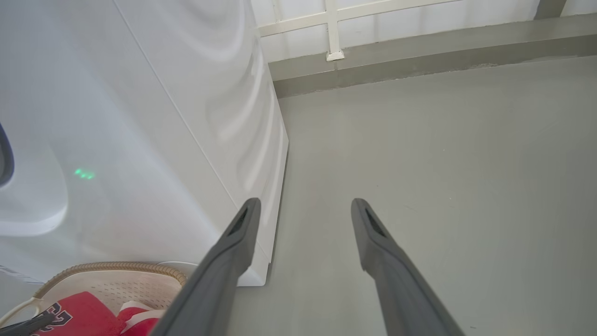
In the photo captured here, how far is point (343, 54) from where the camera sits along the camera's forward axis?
0.992 metres

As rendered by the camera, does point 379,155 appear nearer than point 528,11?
Yes

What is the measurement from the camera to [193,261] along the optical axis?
0.343m

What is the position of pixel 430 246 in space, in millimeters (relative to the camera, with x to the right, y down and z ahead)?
(250, 111, 423)

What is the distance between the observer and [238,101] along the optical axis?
35.9 cm

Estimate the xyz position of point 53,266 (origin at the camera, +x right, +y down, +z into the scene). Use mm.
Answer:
(-444, 146, 400)

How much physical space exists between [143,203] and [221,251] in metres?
0.215

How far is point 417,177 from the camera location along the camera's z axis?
0.543 m

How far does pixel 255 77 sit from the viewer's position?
0.458 meters

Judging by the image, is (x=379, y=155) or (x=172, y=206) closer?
(x=172, y=206)

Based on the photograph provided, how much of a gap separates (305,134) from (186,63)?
1.780 feet

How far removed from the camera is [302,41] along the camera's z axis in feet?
3.439

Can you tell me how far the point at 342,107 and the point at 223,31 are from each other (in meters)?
0.581

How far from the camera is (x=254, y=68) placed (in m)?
0.457

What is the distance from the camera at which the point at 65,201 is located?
26.8 cm

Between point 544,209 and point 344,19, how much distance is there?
36.04 inches

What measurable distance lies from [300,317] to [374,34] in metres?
1.192

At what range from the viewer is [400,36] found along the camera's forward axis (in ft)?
3.404

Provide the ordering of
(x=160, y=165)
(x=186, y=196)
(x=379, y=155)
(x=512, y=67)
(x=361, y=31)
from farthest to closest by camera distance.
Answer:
(x=361, y=31)
(x=512, y=67)
(x=379, y=155)
(x=186, y=196)
(x=160, y=165)

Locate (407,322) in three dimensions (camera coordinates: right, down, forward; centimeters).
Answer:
(2.8, 3.4, 5.7)

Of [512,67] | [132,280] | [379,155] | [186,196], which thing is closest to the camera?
[186,196]

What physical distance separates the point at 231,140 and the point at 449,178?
49.1 cm

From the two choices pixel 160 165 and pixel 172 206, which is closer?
pixel 160 165
